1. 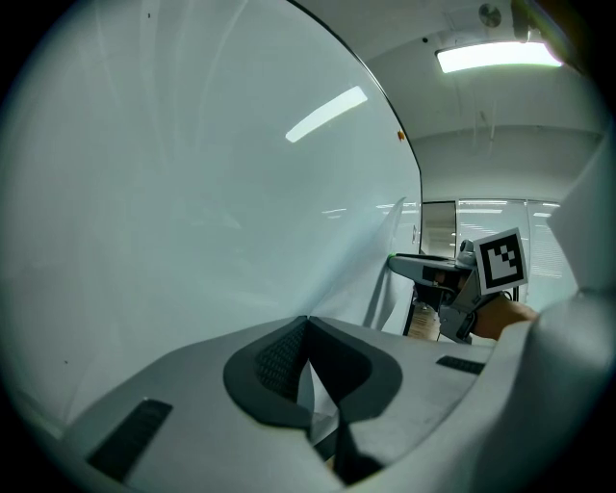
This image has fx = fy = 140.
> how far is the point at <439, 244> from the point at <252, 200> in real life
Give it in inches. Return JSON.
{"value_in": 148}
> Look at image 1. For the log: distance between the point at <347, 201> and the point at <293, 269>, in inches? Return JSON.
{"value_in": 3}
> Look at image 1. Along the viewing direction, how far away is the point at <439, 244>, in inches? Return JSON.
{"value_in": 99}
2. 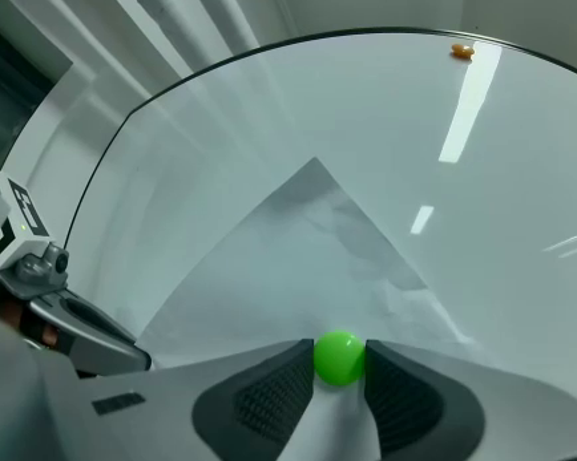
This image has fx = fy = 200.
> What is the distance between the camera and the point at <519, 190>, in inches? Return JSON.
{"value_in": 3}
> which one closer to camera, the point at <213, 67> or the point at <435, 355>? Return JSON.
{"value": "point at <435, 355>"}
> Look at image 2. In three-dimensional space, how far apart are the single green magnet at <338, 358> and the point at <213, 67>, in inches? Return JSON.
{"value_in": 21}
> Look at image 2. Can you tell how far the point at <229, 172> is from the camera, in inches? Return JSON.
{"value_in": 8}
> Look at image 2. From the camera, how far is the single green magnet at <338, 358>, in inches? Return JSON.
{"value_in": 4}
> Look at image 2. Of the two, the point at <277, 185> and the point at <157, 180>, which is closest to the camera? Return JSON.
{"value": "point at <277, 185>"}
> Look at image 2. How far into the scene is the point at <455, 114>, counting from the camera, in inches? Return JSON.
{"value_in": 5}
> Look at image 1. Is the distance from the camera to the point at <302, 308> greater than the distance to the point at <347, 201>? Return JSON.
{"value": false}
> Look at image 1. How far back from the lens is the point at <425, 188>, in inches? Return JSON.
{"value_in": 78}
